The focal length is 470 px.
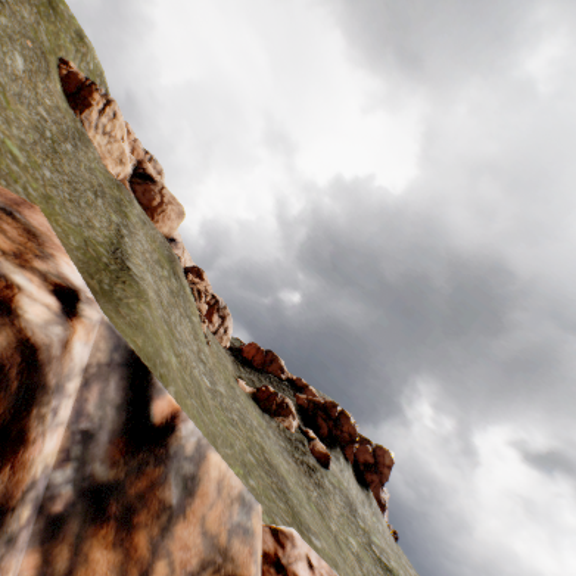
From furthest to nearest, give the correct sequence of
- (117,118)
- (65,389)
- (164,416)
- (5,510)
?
(117,118) → (164,416) → (65,389) → (5,510)

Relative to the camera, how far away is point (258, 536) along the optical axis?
5.35m

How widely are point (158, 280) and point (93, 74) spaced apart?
50.1 m

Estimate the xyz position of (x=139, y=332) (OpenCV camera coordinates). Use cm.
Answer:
(-869, 248, 2710)

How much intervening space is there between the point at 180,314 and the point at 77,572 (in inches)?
1670

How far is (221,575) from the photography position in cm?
472

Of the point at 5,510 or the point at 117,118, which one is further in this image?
the point at 117,118

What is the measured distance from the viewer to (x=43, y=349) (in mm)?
3070

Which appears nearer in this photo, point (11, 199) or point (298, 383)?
point (11, 199)

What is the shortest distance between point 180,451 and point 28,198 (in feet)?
90.0

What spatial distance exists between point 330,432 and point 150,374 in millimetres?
62839

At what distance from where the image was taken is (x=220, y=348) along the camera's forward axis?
199 feet

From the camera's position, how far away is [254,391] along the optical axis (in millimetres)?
58875

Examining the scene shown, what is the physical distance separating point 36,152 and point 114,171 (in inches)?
894

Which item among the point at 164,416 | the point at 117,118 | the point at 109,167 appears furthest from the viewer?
the point at 117,118

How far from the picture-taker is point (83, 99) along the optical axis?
55502mm

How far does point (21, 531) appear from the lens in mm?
3089

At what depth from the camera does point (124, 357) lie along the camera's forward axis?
13.3 feet

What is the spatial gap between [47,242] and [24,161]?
102 feet

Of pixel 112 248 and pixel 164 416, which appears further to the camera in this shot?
pixel 112 248

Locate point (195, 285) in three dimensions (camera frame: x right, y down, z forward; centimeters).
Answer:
(-1187, -52, 5883)

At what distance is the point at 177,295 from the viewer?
47.8 metres

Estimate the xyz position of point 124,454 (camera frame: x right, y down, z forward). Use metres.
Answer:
(-1.38, 1.38, 3.96)
